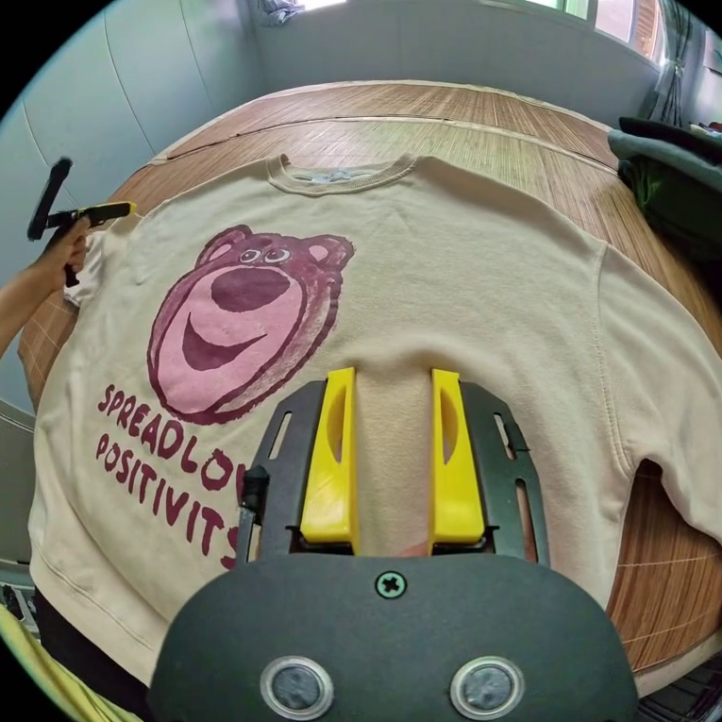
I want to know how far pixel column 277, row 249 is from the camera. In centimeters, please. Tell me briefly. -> Pixel column 277, row 249 appears at a camera distance of 22.1 centimeters.
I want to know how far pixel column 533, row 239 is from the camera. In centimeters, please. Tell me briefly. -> Pixel column 533, row 239 appears at a camera distance of 19.1 centimeters.
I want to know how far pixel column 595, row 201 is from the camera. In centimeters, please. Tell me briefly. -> Pixel column 595, row 201 appears at a camera distance of 22.3 centimeters.
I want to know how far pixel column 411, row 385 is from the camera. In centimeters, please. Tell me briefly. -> Pixel column 411, row 385 appears at a camera distance of 14.8 centimeters.
